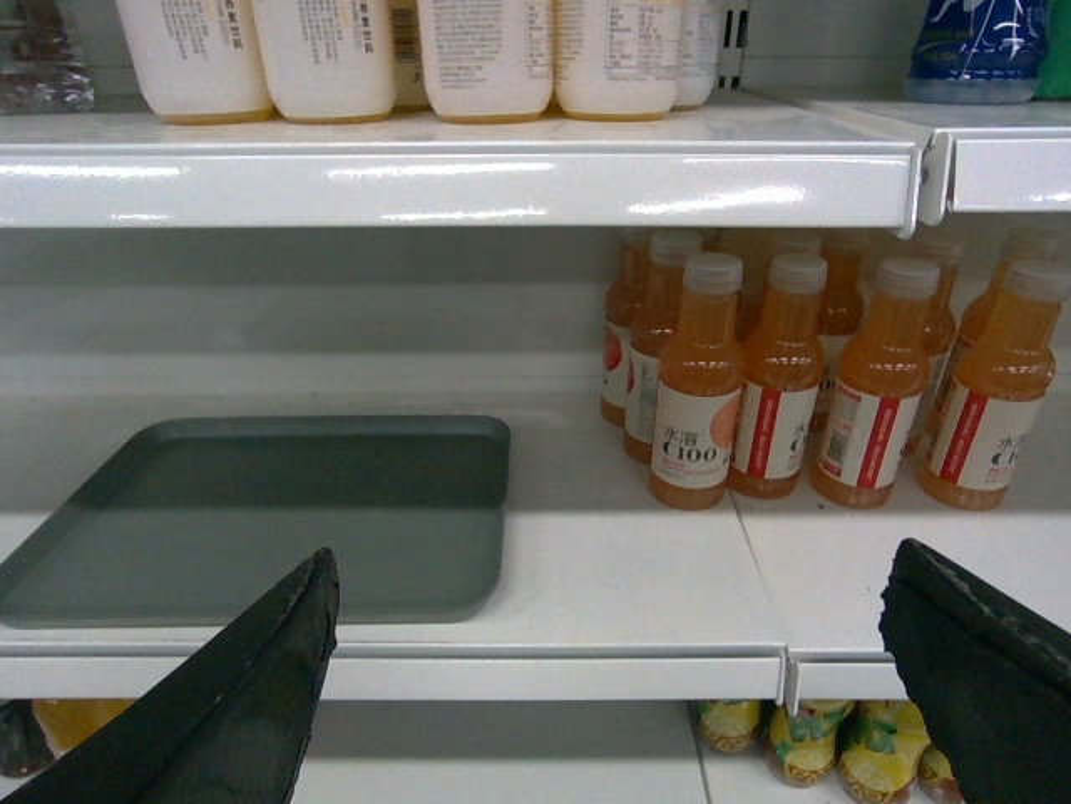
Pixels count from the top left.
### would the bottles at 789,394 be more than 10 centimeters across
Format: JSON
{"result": false}

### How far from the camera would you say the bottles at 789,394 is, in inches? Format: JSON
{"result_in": 19.9}

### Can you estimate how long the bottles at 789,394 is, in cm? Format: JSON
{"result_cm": 19.5}

